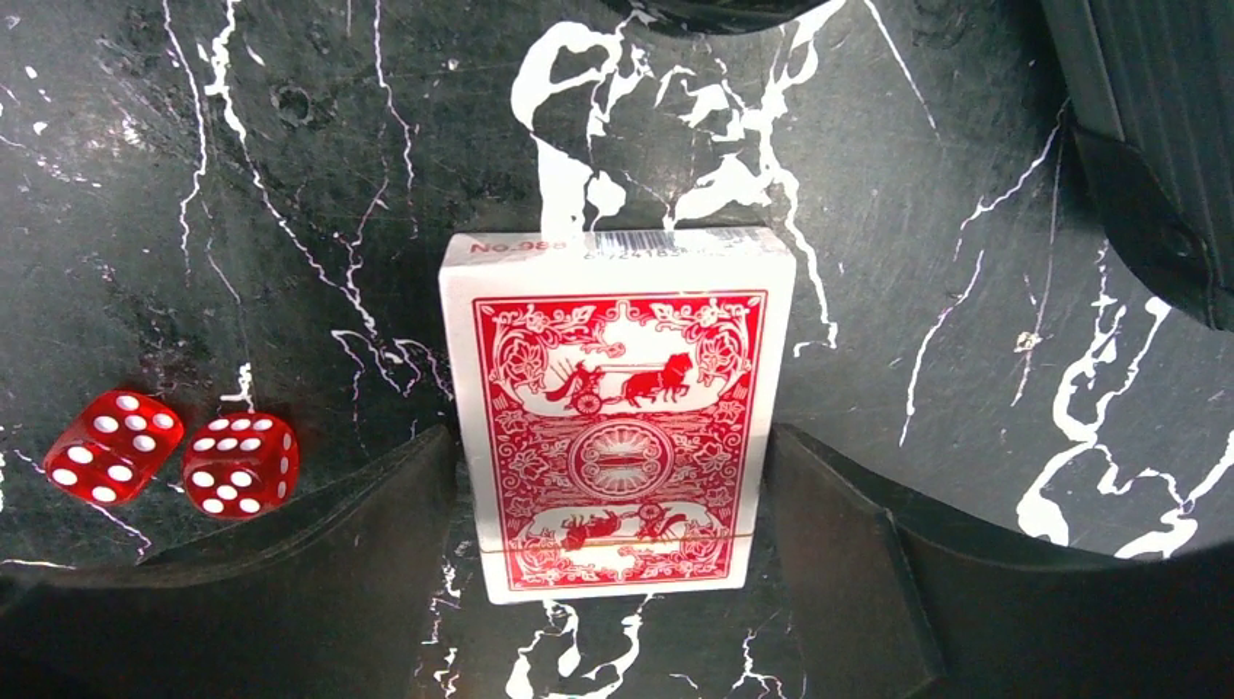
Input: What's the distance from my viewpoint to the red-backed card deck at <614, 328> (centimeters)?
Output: 11.7 cm
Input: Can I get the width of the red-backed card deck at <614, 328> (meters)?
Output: 0.063 m
